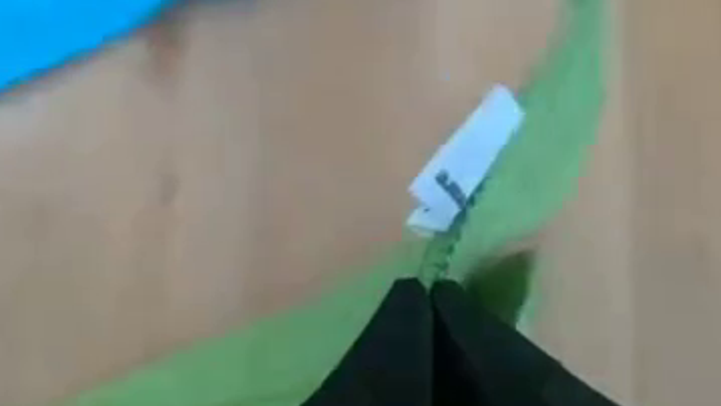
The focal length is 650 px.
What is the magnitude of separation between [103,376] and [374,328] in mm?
306

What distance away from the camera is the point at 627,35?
1.054 feet

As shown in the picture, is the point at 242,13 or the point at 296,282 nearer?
the point at 296,282

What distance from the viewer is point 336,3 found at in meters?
0.37

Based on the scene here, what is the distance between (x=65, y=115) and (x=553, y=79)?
284 mm

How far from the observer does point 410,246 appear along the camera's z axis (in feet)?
1.06

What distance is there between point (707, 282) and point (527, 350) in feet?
0.81

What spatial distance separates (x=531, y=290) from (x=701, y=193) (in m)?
0.09

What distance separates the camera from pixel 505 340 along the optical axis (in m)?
0.08

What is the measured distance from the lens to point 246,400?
1.066ft

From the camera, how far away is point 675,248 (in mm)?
294

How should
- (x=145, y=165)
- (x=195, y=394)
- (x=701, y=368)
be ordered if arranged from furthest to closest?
(x=145, y=165) → (x=195, y=394) → (x=701, y=368)

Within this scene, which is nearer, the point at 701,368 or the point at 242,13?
the point at 701,368

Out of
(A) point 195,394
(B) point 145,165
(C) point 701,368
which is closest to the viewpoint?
(C) point 701,368

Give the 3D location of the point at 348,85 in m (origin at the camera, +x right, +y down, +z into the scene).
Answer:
(-0.007, -0.063, 0.353)

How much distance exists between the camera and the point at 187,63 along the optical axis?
1.250 ft

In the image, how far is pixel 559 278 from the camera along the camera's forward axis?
11.95 inches

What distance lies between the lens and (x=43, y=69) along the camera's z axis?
1.308ft

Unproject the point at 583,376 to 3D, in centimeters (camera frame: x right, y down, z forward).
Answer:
(10.0, 7.8, 29.2)

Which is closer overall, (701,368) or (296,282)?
(701,368)

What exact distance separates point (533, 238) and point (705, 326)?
0.08 m

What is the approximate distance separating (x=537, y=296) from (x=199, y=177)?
190 mm

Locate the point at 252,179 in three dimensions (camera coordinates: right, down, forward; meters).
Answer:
(-0.059, -0.012, 0.354)
